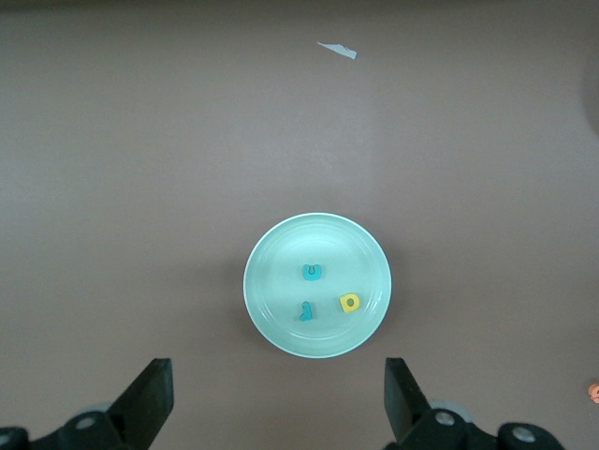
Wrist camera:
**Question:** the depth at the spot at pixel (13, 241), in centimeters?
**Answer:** It's roughly 50.5cm from the lens.

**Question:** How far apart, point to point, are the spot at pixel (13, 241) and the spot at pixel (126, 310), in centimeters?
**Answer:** ~18.5cm

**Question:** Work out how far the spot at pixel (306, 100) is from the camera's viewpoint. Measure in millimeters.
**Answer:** 490mm from the camera.

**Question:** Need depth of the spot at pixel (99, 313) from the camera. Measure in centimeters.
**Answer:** Around 51.2cm.

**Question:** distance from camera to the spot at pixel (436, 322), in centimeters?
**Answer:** 51.3cm or so.

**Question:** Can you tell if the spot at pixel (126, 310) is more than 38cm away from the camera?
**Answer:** Yes

